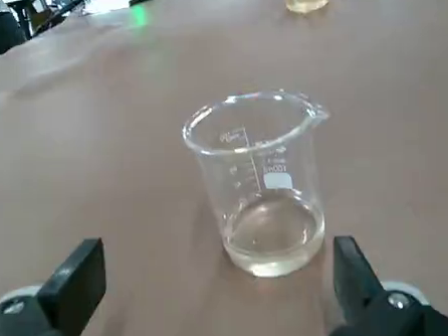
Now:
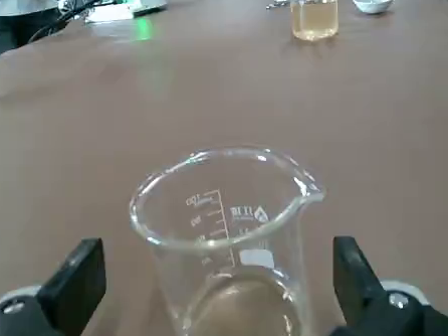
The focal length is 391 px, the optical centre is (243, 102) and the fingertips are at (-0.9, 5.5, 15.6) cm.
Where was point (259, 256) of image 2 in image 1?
[280, 178]
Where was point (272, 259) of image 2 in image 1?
[291, 180]
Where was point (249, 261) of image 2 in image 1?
[272, 184]
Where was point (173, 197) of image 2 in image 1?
[208, 134]
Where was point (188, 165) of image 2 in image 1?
[222, 106]
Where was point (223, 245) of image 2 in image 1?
[254, 151]
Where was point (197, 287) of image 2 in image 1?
[234, 202]
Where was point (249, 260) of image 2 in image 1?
[272, 183]
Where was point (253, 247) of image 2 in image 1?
[275, 171]
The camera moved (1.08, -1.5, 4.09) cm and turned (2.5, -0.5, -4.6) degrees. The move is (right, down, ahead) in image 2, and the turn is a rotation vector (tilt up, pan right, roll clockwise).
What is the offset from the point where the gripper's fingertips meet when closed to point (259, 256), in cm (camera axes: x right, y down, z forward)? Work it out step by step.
Match in image 1: (280, 178)
Lens distortion: small
With the camera's turn undone = (280, 178) rotated by (-2.5, 0.5, 4.6) degrees = (277, 199)
Disparity in y = 199 - 256 = -57 px
Pixels from centre = 199 - 102 = 97 px
Depth = (focal length * move down - pixels from centre * move ahead) / disparity = (391 * (-1.5) - 97 * 4.09) / (-57) = (-586.5 - 396.73) / (-57) = -983.23 / (-57) = 17.2 cm
Right of the camera = (x - centre x) * depth / focal length = (259 - 243) * 17.2 / 391 = 0.7 cm
Down from the camera = (y - centre y) * depth / focal length = (256 - 102) * 17.2 / 391 = 6.8 cm
Offset = (right, down, depth) - fingertips = (0.7, 6.8, 17.2) - (-0.9, 5.5, 15.6) = (1.6, 1.3, 1.6) cm
Between the fingers? maybe
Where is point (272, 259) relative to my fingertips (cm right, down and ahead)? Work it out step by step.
Match in image 1: (291, 180)
Lens distortion: small
With the camera's turn undone = (291, 180) rotated by (-2.5, 0.5, 4.6) degrees = (288, 202)
Disparity in y = 202 - 259 = -57 px
Pixels from centre = 202 - 102 = 100 px
Depth = (focal length * move down - pixels from centre * move ahead) / disparity = (391 * (-1.5) - 100 * 4.09) / (-57) = (-586.5 - 409) / (-57) = -995.5 / (-57) = 17.5 cm
Right of the camera = (x - centre x) * depth / focal length = (272 - 243) * 17.5 / 391 = 1.3 cm
Down from the camera = (y - centre y) * depth / focal length = (259 - 102) * 17.5 / 391 = 7.0 cm
Offset = (right, down, depth) - fingertips = (1.3, 7.0, 17.5) - (-0.9, 5.5, 15.6) = (2.2, 1.5, 1.9) cm
Between the fingers? no
